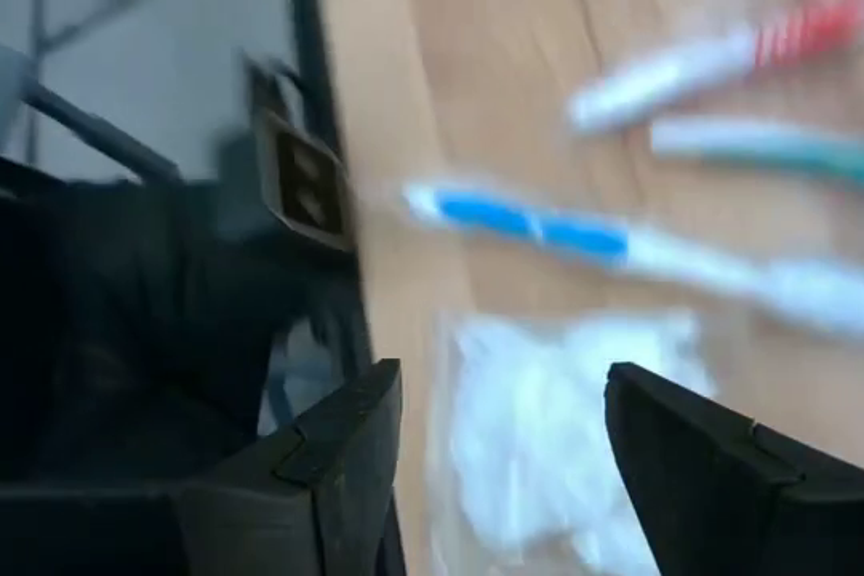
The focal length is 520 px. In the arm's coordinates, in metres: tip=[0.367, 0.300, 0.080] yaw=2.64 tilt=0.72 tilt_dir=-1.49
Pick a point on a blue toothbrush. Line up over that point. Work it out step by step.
Blue toothbrush: at (639, 248)
Spot straight below the gripper: (556, 385)
Error right in the image ≈ 0.025 m
Error up in the image ≈ 0.042 m
Image right, in the arm's axes = (cos(yaw), sin(yaw)) = (cos(2.64), sin(2.64)) = (-0.877, 0.481)
Image up, in the arm's axes = (-sin(yaw), cos(yaw)) = (-0.481, -0.877)
Move = error right × image right + error up × image up = 0.025 × (-0.877, 0.481) + 0.042 × (-0.481, -0.877) = (-0.042, -0.025) m
Goal = tip + move = (0.367, 0.300) + (-0.042, -0.025) = (0.325, 0.275) m
Length of the move = √((-0.042)² + (-0.025)²) = 0.049 m
Lined up already (within 0.02 m)? 0.049 ≥ 0.02, so no
